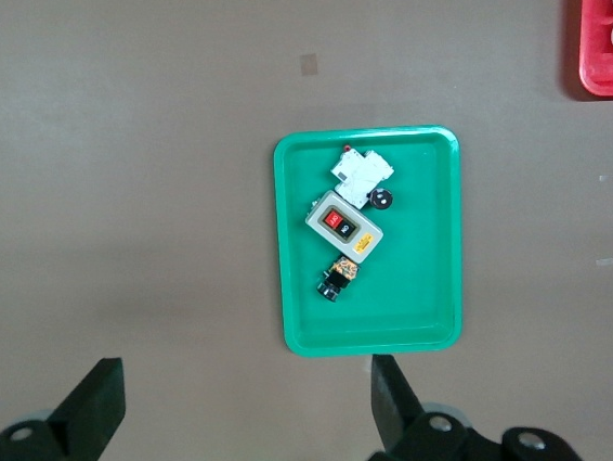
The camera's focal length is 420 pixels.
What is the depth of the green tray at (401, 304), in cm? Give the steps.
Actual span ≈ 26.2 cm
Edge pixels: (280, 246), (459, 236)
Span in pixels = √((459 - 280)² + (246 - 236)²) = 179 px
Depth = focal length · actual span / span in pixels = 420 · 26.2 / 179 = 61.5 cm
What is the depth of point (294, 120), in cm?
61.7
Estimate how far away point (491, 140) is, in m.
0.615
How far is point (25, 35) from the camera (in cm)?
61.0
